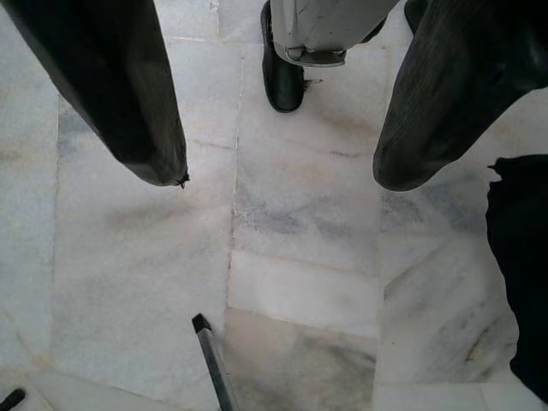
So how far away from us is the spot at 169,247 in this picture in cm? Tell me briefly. Close to 62.8 cm.
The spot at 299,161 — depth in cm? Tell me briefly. 61.8 cm, roughly.
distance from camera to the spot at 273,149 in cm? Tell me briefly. About 61.4 cm.
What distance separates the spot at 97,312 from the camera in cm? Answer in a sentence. Its depth is about 64.1 cm.
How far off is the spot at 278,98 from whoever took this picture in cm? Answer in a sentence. The depth is 58.8 cm.
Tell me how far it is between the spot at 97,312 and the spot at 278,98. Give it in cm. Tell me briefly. Close to 51.6 cm.
